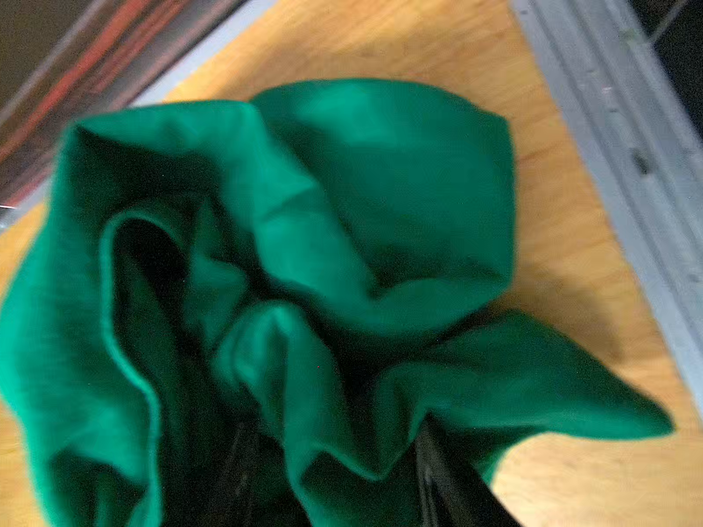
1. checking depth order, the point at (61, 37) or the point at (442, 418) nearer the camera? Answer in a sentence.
The point at (442, 418) is closest.
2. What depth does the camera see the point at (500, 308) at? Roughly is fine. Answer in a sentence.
The depth is 126 mm.
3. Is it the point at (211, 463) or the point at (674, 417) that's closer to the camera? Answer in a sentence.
The point at (211, 463) is closer to the camera.
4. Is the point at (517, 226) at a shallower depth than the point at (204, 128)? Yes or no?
no
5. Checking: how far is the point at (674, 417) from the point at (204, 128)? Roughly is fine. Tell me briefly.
Straight line: 183 mm.
